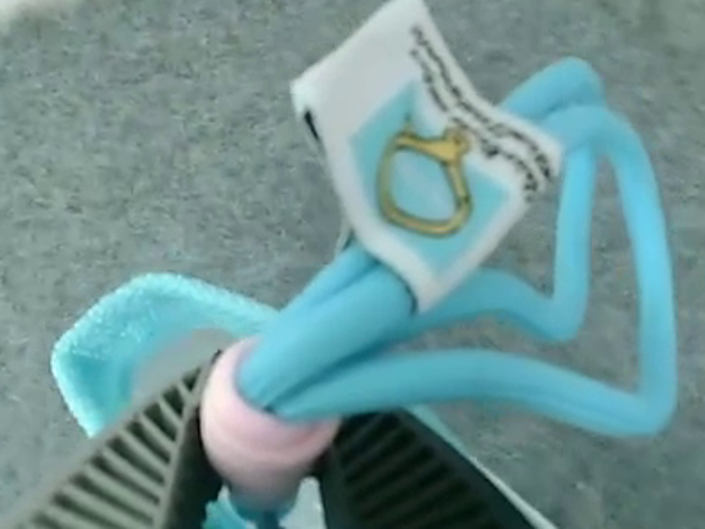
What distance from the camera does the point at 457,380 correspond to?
4.08 inches

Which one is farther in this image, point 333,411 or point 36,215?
point 36,215

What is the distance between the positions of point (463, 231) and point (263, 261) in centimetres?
21.1

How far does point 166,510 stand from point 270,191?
0.23 meters

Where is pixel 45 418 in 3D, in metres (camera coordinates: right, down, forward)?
(-0.111, 0.055, 0.290)

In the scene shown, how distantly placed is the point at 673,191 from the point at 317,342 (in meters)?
0.25

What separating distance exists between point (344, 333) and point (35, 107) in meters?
0.27

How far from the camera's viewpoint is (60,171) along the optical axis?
0.32 m

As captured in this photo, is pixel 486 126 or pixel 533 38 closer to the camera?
pixel 486 126

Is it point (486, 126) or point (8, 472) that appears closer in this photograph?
point (486, 126)

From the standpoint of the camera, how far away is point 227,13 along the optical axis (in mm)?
333

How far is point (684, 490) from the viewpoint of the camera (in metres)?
0.28

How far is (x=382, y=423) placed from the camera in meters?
0.11

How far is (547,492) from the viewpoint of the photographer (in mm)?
279

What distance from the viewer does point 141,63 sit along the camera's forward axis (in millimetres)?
328

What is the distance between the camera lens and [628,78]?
322 millimetres

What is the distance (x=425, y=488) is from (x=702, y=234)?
0.793ft

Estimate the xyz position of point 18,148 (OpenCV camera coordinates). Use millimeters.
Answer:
(-132, -46, 319)

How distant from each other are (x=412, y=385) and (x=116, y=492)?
0.125 ft

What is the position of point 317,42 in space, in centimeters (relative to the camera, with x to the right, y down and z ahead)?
(-1.4, -9.0, 32.8)

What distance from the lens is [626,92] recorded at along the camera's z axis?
0.32 m
